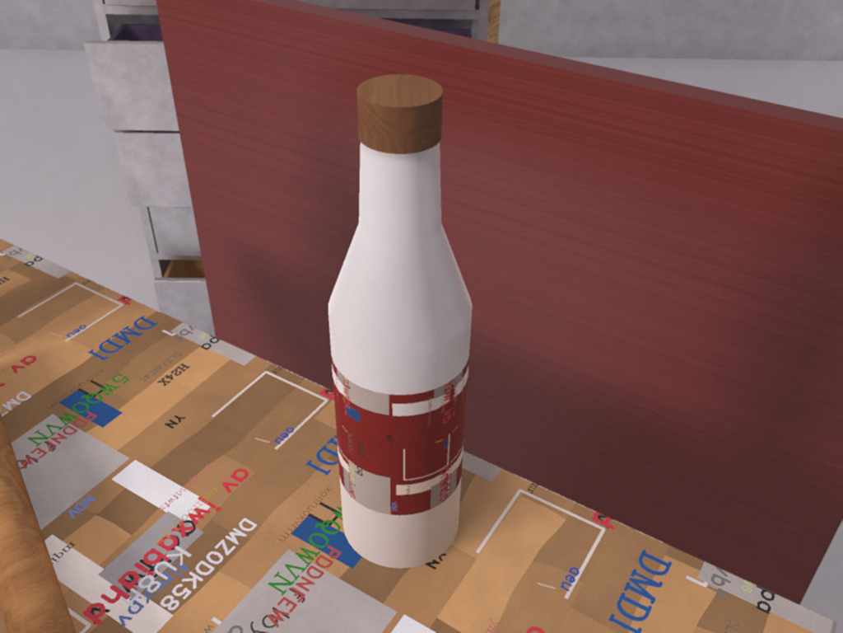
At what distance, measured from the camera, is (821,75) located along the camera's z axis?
2.925 metres

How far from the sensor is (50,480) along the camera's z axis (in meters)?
0.441

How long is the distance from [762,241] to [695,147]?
0.249 feet

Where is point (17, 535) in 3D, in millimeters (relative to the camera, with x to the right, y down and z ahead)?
(-189, 102, 382)

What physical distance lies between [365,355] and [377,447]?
5.0 cm

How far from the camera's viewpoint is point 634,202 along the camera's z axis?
22.22 inches

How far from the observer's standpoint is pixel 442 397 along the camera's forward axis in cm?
33.9

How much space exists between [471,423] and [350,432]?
16.98 inches

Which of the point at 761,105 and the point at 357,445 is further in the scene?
the point at 761,105

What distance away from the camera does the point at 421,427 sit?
0.343 m

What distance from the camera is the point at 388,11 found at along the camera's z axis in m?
1.334

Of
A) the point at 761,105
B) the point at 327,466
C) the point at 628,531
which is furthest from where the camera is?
the point at 761,105

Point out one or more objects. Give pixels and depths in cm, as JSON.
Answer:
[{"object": "bottle", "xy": [400, 337], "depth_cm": 31.5}]

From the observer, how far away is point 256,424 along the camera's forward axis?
1.566 feet

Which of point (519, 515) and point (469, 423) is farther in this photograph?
point (469, 423)

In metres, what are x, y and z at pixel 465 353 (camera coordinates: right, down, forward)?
(0.018, 0.015, 0.340)

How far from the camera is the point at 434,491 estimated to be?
14.66 inches

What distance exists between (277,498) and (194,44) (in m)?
0.455
